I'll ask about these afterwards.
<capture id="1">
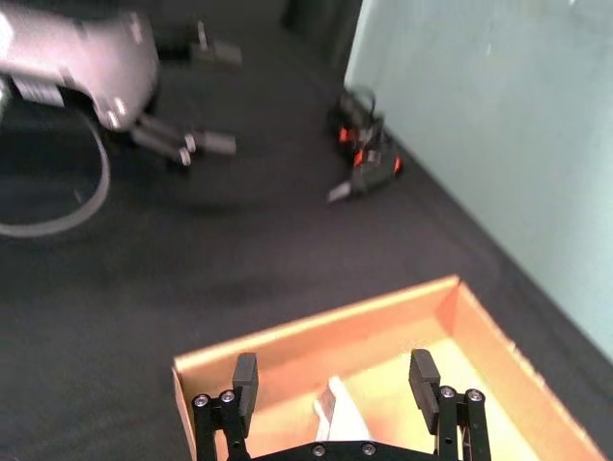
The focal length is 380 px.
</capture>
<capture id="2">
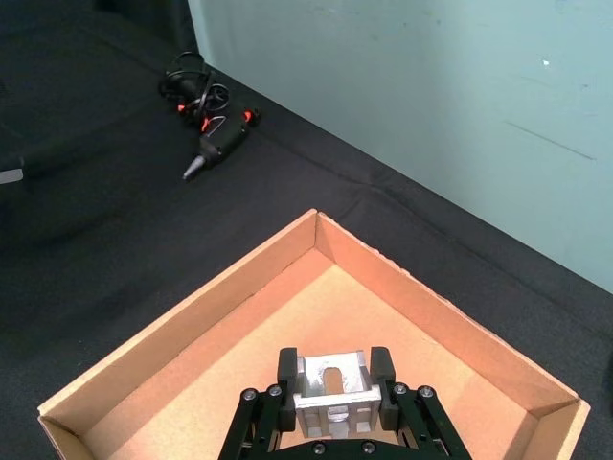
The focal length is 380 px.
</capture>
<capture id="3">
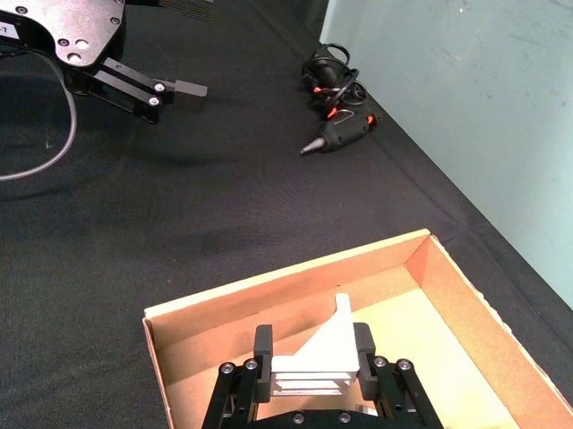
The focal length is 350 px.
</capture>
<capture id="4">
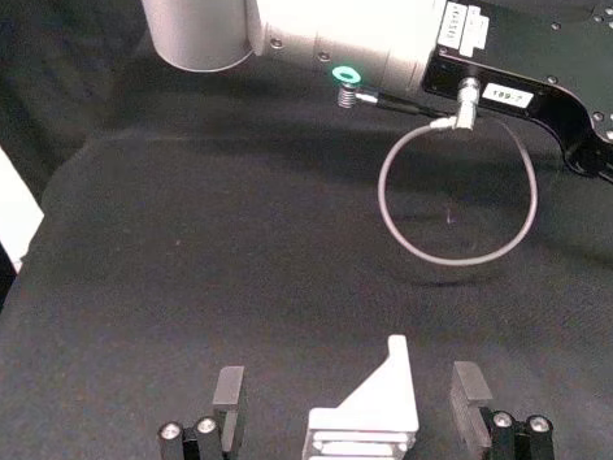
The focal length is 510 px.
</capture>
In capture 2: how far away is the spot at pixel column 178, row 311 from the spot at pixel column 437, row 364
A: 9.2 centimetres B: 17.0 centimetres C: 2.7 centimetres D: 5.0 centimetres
B
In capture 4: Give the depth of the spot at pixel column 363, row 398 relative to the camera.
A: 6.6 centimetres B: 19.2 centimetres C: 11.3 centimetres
B
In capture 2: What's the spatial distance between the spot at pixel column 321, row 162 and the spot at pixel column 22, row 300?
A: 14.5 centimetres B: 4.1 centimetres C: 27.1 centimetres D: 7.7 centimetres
C
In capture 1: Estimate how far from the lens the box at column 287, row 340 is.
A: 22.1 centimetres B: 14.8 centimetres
A
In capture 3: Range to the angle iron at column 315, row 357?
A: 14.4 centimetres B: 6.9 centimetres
A
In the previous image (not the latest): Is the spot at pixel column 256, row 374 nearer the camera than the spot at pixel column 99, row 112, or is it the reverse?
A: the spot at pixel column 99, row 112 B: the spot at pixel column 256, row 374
B
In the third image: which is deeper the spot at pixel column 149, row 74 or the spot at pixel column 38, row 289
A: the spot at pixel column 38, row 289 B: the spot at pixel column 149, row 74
B
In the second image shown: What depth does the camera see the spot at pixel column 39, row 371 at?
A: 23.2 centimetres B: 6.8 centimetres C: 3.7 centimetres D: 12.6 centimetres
A
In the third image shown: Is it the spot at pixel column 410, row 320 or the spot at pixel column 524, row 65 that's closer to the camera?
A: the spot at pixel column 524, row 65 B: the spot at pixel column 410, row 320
B
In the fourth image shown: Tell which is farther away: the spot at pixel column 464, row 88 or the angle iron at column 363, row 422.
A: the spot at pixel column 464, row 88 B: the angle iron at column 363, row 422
A
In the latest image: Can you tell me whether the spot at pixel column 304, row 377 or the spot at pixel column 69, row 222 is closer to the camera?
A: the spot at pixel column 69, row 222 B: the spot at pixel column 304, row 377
B
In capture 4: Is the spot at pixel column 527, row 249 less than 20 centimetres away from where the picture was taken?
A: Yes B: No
B
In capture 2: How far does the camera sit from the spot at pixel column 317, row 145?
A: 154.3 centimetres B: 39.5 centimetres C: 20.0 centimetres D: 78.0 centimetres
B
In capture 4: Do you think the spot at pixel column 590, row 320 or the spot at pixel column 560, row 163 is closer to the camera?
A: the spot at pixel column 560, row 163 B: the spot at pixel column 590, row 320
B
